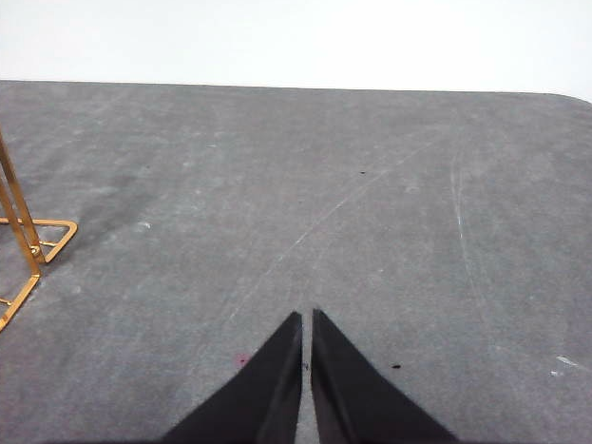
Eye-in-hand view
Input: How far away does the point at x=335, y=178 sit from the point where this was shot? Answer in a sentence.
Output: The z-distance from the camera to the point at x=335, y=178 is 43.5 cm.
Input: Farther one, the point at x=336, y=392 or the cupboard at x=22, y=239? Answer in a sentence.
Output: Depth comparison of the point at x=336, y=392 and the cupboard at x=22, y=239: the farther is the cupboard at x=22, y=239.
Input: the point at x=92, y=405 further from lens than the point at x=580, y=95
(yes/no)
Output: no
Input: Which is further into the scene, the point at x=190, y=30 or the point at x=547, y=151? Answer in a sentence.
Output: Between the point at x=190, y=30 and the point at x=547, y=151, the one lying at greater depth is the point at x=190, y=30.
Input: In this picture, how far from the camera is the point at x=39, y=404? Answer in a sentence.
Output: The picture puts the point at x=39, y=404 at a depth of 22.7 cm.
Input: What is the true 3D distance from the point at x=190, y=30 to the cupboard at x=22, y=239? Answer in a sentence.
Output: The distance from the point at x=190, y=30 to the cupboard at x=22, y=239 is 46.4 cm.
